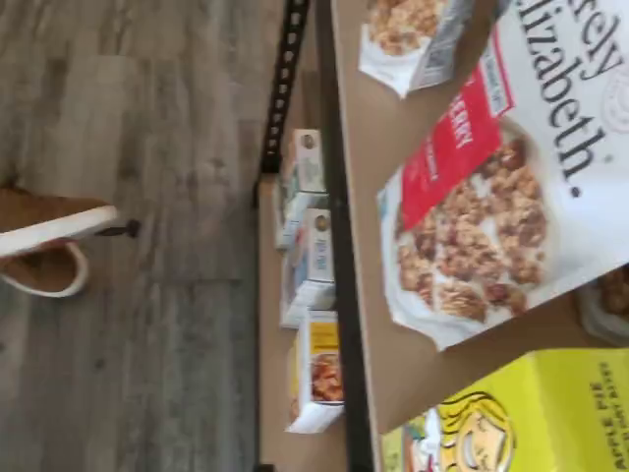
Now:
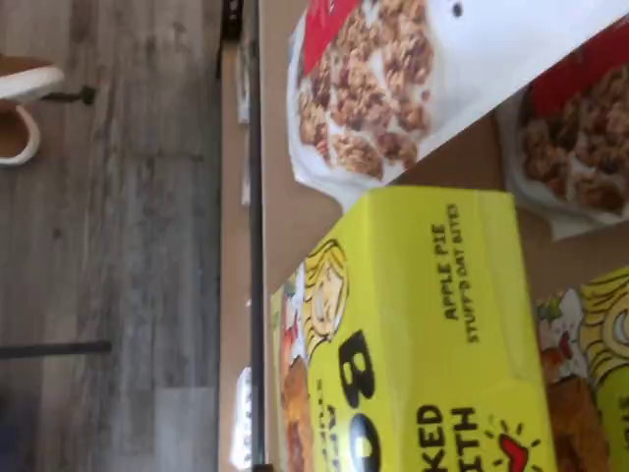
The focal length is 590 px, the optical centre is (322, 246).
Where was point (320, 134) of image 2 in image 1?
[424, 282]
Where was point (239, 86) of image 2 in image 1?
[277, 214]
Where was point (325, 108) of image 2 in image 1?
[431, 261]
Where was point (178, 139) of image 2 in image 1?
[217, 266]
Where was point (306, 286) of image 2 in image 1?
[443, 432]
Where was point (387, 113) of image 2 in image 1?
[498, 269]
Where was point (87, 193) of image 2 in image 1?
[130, 321]
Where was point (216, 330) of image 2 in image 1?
[255, 459]
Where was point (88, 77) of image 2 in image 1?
[134, 211]
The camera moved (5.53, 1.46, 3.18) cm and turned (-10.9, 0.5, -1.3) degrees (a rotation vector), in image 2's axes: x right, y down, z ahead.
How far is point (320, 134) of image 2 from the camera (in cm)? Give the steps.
In image 1: (424, 282)
Lens distortion: small
With the camera's turn undone = (424, 282) rotated by (10.9, -0.5, 1.3) degrees = (420, 172)
Disparity in x = 420 - 320 = 100 px
Pixels from centre = 420 - 322 = 98 px
Depth = (focal length * move right - pixels from centre * move ahead) / disparity = (590 * 5.53 - 98 * 3.18) / 100 = (3262.7 - 311.64) / 100 = 2951.06 / 100 = 29.5 cm
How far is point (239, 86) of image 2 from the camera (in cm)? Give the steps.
In image 1: (277, 214)
Lens distortion: small
With the camera's turn undone = (277, 214) rotated by (10.9, -0.5, 1.3) degrees = (272, 98)
Disparity in x = 272 - 239 = 33 px
Pixels from centre = 272 - 322 = -50 px
Depth = (focal length * move right - pixels from centre * move ahead) / disparity = (590 * 5.53 - (-50) * 3.18) / 33 = (3262.7 - (-159)) / 33 = 3421.7 / 33 = 103.7 cm
